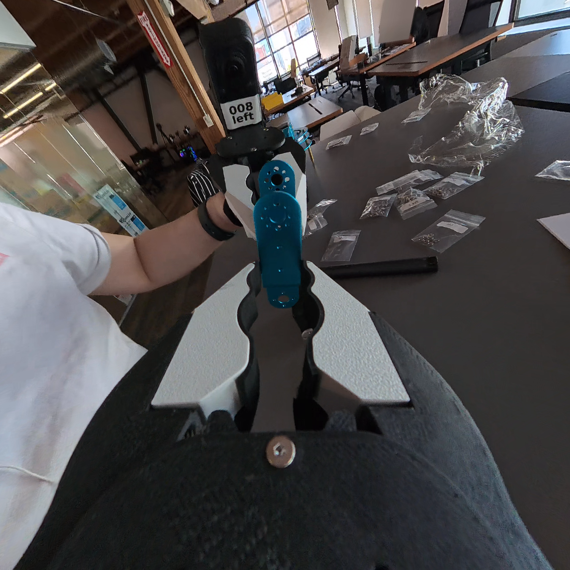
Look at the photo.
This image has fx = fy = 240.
(1) In this picture, how far from the camera is the red hanging sign at (154, 40), in cm?
Solution: about 259.3 centimeters
(2) What is the true 3D distance from the red hanging sign at (154, 40) to the surface at (32, 415), in cm?
Solution: about 385.1 centimeters
(3) How far into the scene is the wooden post at (182, 77), counting from the camera, in cm?
Solution: about 281.2 centimeters
(4) How much is the distance from the surface at (414, 252) to the wooden post at (182, 77), in cm?
Solution: about 375.0 centimeters
(5) Compare the depth of the surface at (479, 372) and the surface at (202, 283); which is closer to the camera?
Solution: the surface at (479, 372)
(6) So is the surface at (14, 339) further from the camera than 40 centimeters, would you say?
Solution: no
(7) Between the surface at (32, 415) and the surface at (66, 287), which is nearer the lens?
Solution: the surface at (32, 415)
